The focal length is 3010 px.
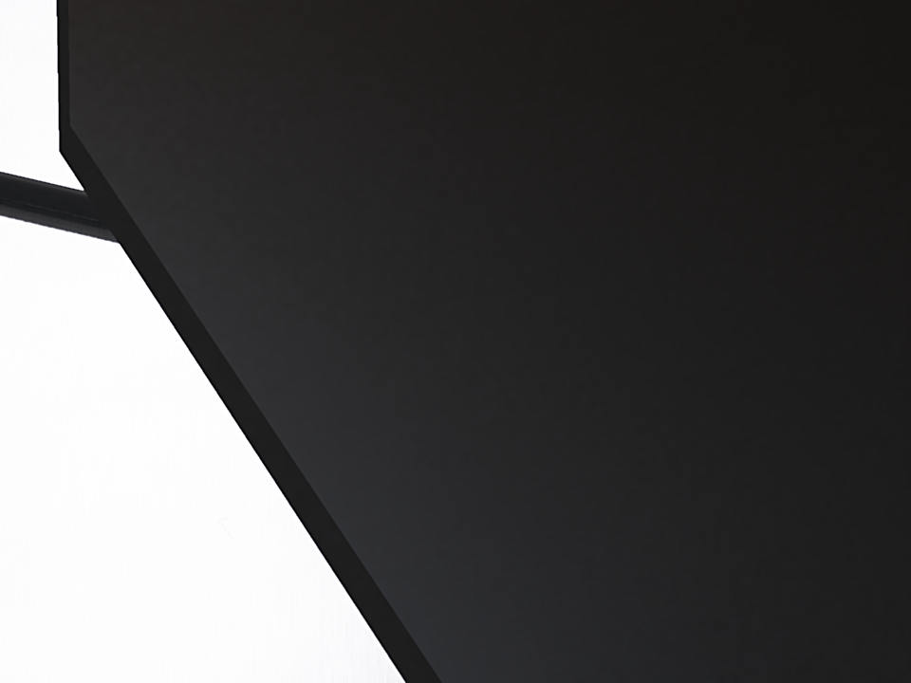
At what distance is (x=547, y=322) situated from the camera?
386 mm

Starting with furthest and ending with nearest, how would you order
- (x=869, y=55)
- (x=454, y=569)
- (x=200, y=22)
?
(x=200, y=22)
(x=454, y=569)
(x=869, y=55)

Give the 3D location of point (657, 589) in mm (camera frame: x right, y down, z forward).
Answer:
(25, 31, 371)

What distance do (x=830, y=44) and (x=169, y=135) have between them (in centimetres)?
22.8

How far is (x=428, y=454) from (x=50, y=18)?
0.387 metres

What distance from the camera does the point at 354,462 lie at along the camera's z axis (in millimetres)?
463

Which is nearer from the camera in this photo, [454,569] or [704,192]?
[704,192]

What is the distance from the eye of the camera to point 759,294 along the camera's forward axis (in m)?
0.332

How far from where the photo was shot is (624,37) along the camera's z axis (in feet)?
1.148

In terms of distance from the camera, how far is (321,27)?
0.440 m

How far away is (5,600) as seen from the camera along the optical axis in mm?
594

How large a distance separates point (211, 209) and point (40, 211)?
0.218 metres

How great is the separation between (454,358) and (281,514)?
211 mm

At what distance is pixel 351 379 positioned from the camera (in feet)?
1.499

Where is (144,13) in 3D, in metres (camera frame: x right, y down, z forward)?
(-0.053, -0.056, 0.517)

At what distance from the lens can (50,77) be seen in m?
0.767

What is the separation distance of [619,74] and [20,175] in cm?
38.2

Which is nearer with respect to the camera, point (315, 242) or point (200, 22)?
point (315, 242)

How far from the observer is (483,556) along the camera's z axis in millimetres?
421

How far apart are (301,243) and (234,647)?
0.143m

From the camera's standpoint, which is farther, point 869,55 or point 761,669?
point 761,669

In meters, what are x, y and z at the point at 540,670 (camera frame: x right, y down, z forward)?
(0.012, 0.045, 0.410)

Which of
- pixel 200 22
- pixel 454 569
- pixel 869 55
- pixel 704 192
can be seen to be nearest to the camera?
pixel 869 55
